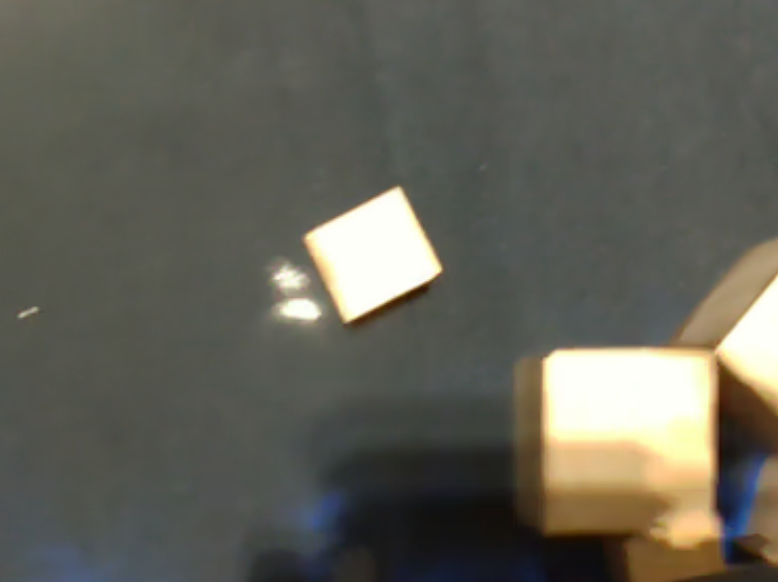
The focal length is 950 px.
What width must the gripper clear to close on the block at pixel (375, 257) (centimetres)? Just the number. 3.3
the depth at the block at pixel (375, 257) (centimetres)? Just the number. 28.9
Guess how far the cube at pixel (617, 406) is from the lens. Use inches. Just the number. 10.7
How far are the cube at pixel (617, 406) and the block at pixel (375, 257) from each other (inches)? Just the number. 3.3
